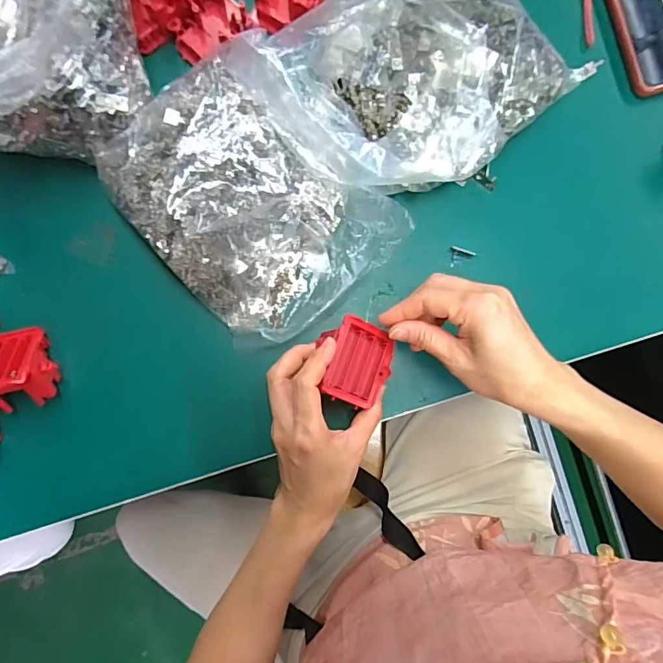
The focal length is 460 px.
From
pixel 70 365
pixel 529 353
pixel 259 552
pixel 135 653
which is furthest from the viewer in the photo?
pixel 135 653

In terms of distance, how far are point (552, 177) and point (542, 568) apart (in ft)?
1.138

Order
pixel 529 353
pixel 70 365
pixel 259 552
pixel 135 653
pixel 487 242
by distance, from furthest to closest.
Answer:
pixel 135 653 > pixel 487 242 > pixel 70 365 > pixel 259 552 > pixel 529 353

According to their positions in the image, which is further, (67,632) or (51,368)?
(67,632)

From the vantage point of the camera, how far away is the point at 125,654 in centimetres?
107.8

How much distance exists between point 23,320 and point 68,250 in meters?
0.071

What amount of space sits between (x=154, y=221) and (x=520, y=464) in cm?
43.9

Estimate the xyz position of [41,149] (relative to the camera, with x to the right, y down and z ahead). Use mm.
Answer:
(-226, -138, 379)

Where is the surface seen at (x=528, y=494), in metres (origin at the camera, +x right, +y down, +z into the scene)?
(0.222, 0.186, 0.489)

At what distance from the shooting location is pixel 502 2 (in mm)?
402

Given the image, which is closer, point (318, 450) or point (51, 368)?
point (318, 450)

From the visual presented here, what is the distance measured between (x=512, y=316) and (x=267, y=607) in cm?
29.4

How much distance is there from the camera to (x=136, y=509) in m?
0.636

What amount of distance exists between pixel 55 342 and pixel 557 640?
432 millimetres

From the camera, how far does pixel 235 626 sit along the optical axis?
34.7 centimetres

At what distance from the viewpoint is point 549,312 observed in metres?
0.471

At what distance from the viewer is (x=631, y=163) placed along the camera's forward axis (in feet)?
1.424

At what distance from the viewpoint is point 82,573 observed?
1095 millimetres

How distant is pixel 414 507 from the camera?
486 millimetres

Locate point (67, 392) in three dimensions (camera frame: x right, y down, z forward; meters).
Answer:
(-0.228, 0.056, 0.396)

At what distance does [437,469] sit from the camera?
1.688 feet

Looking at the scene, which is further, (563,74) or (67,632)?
(67,632)

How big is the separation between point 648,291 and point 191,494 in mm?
600
